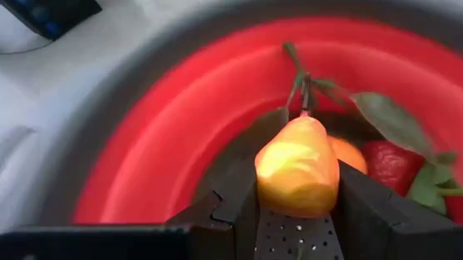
Compute the norm of the vector from the small orange-yellow fruit at (348, 154) to the red bowl at (228, 84). (in mm)
Answer:
72 mm
Hey, how wide's the yellow-orange pear at (296, 164)? (in mm)
Answer:
28 mm
The small orange-yellow fruit at (348, 154) — depth? (in mm)
Answer:
129 mm
Say the depth of the red bowl. (in mm)
Answer:
146 mm
